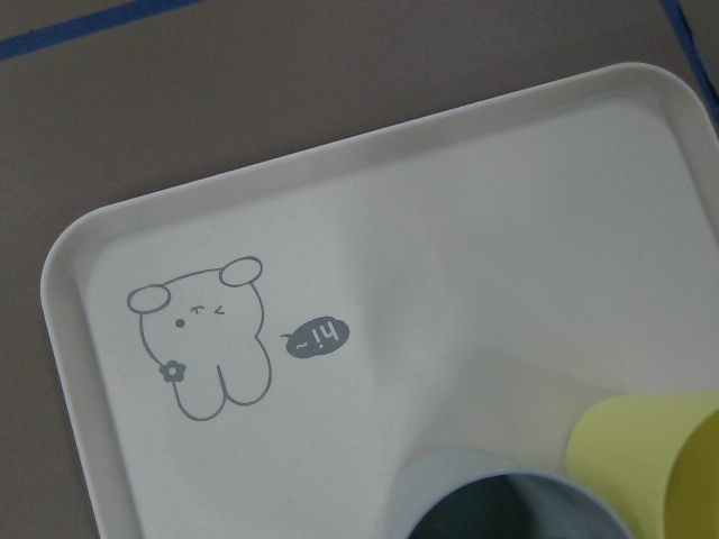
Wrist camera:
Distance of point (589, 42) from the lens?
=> 10.1 in
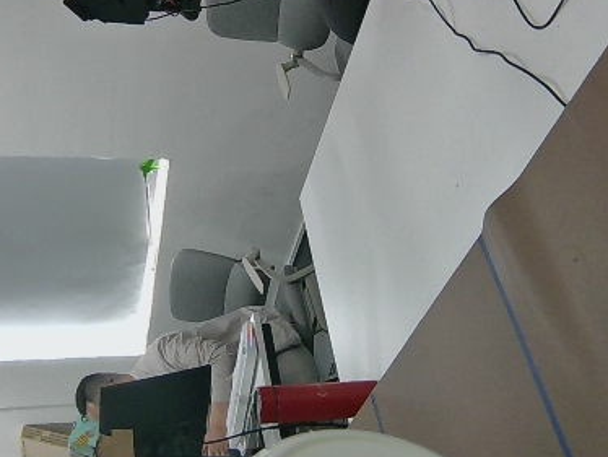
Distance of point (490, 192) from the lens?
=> 39.9 in
